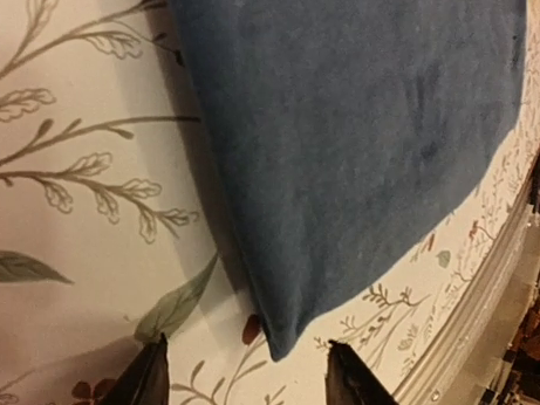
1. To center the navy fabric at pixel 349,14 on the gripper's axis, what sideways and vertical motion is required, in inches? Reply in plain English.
The in-plane displacement from the gripper axis to the navy fabric at pixel 349,14 amounts to 1.2 in right and 3.1 in up.
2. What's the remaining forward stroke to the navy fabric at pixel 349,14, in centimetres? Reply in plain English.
The approach depth from the fingertips to the navy fabric at pixel 349,14 is about 5.5 cm.
